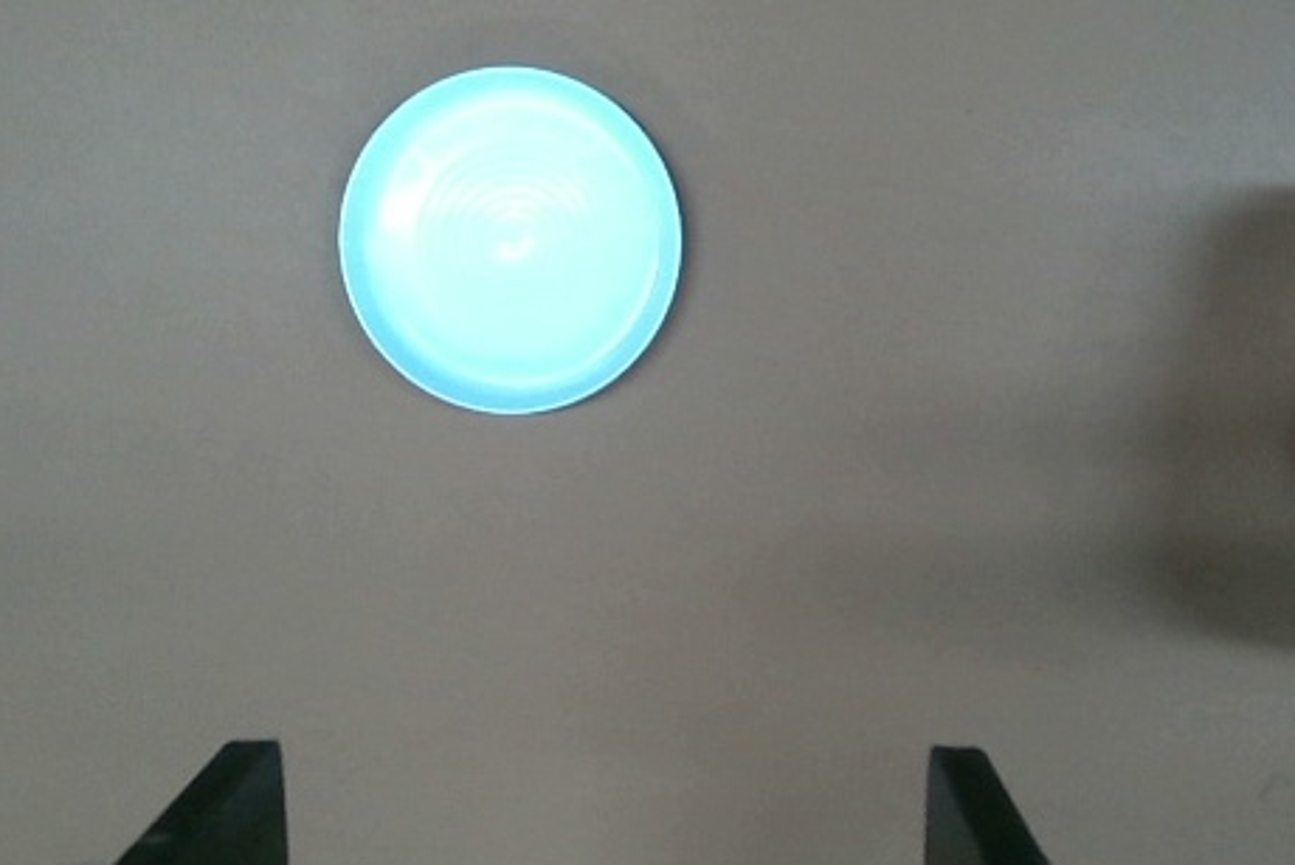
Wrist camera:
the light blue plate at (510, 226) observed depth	599 mm
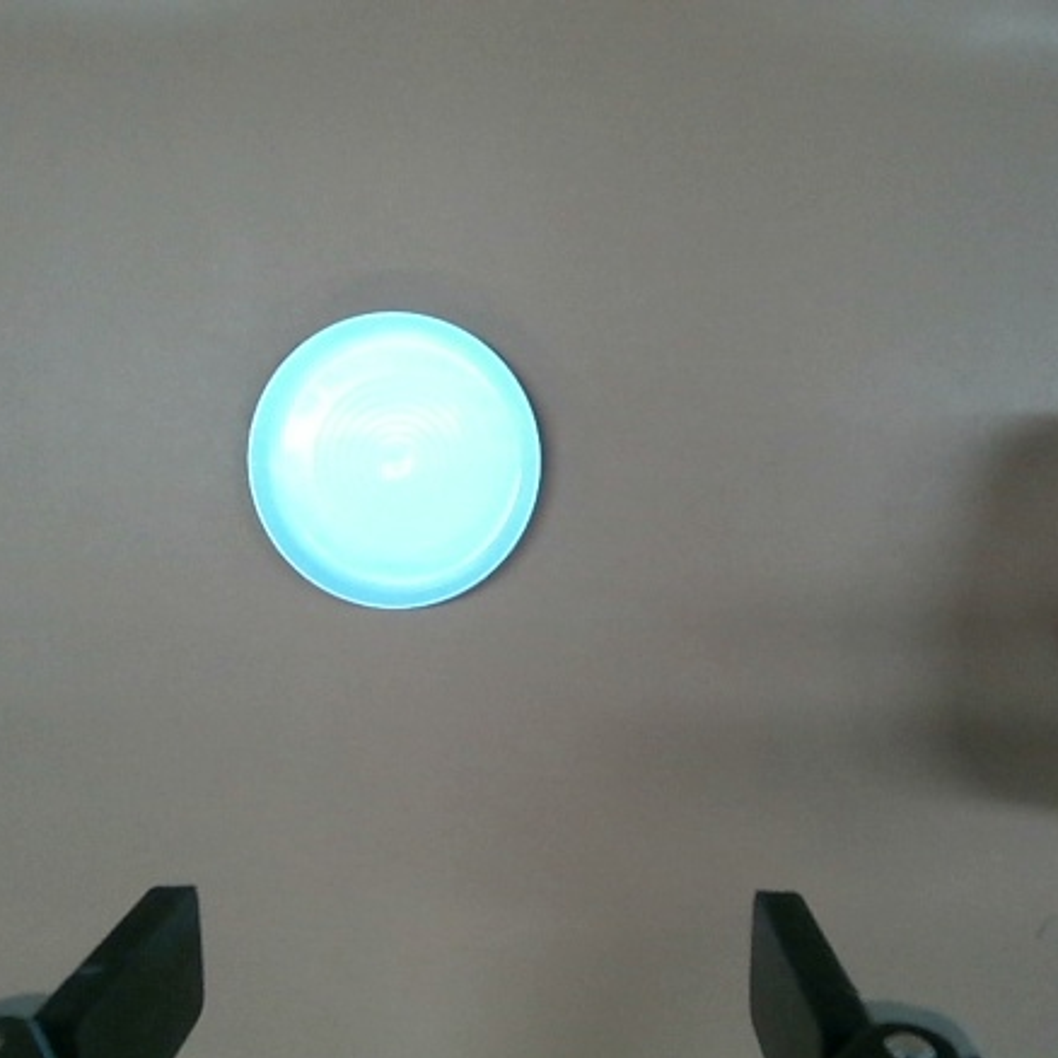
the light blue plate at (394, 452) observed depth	601 mm
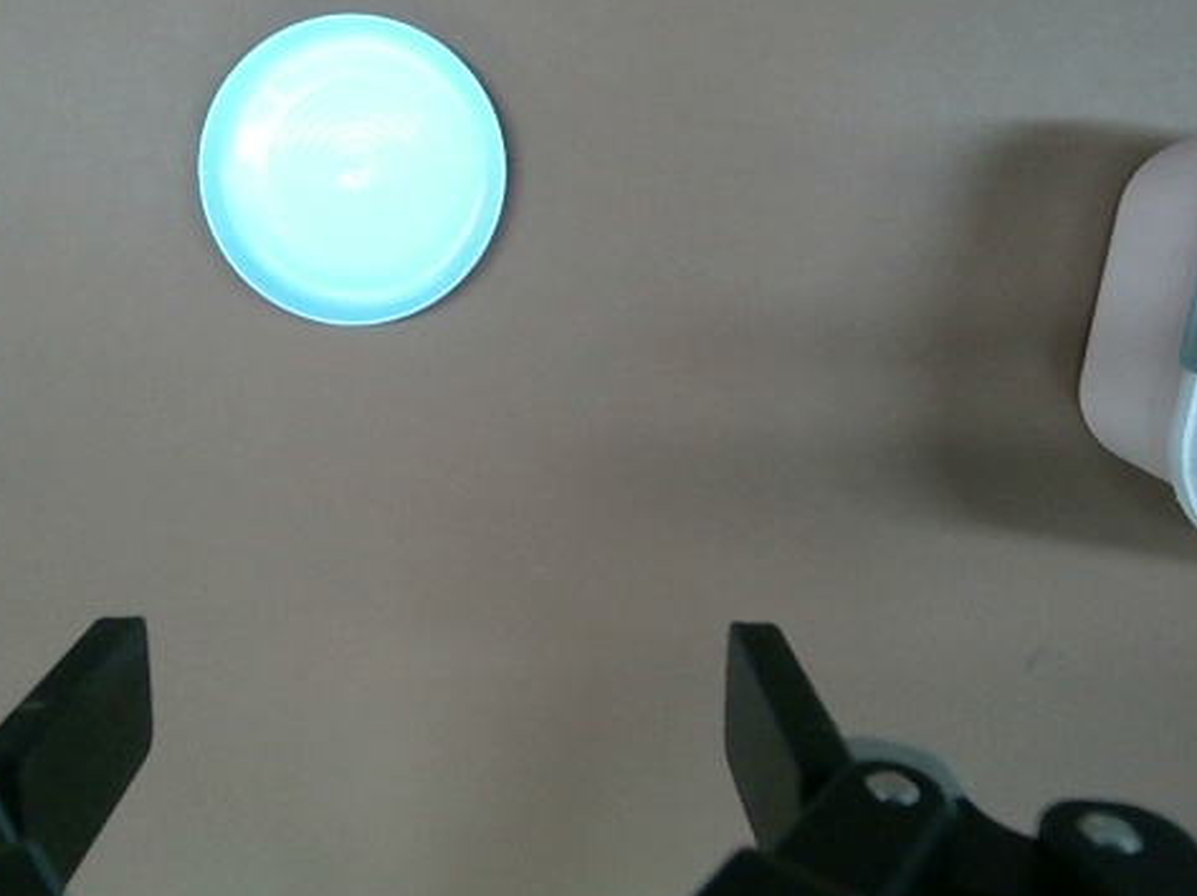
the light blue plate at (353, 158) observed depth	600 mm
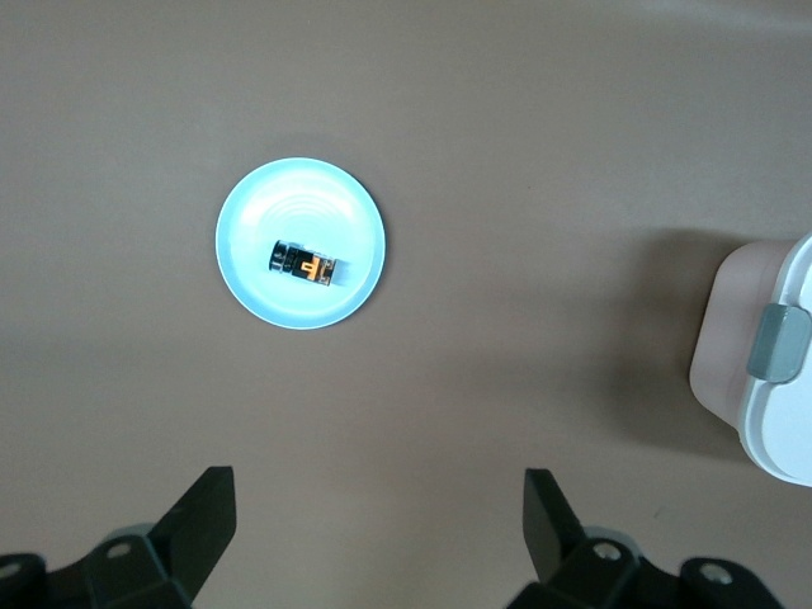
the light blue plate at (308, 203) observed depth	540 mm
